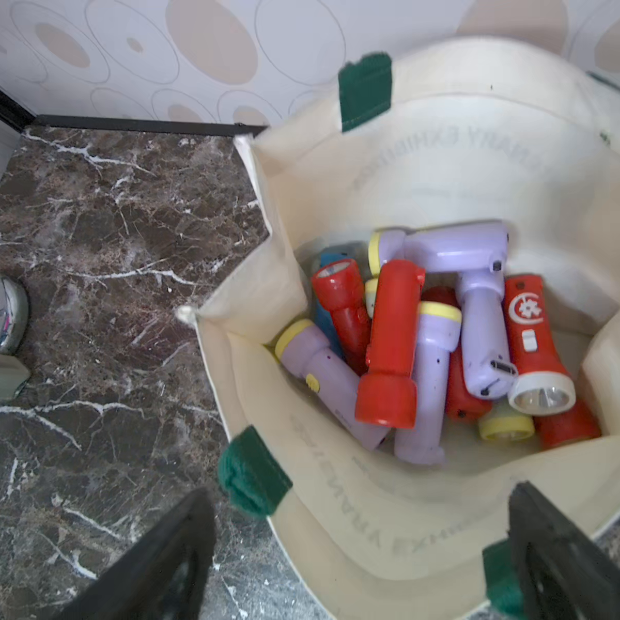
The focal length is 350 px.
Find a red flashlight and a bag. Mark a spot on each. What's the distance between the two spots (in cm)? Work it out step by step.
Red flashlight: pixel (387, 390), depth ≈ 24.5 cm
Bag: pixel (498, 136), depth ≈ 24.6 cm
Gap across the image ≈ 18.5 cm
Depth gap = 24.6 - 24.5 = 0.1 cm
Straight-line distance = √(gap across the image² + depth gap²) = √(18.5² + 0.1²) = 18.5 cm
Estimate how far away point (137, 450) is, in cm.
40.0
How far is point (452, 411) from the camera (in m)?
0.286
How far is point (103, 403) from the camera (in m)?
0.422
